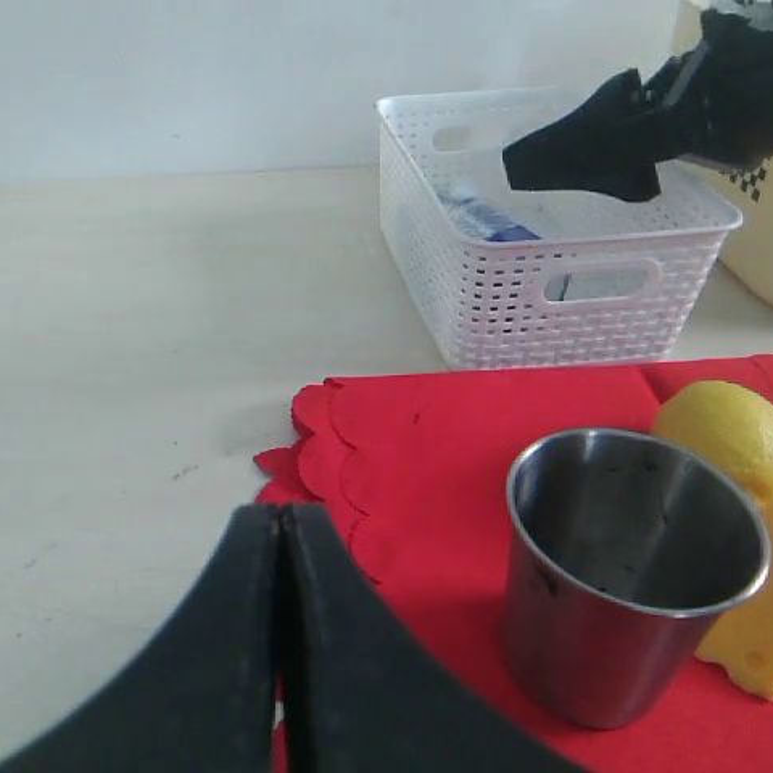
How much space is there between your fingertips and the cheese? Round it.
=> That's about 25 cm.
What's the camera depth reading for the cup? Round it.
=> Roughly 29 cm.
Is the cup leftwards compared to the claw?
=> No.
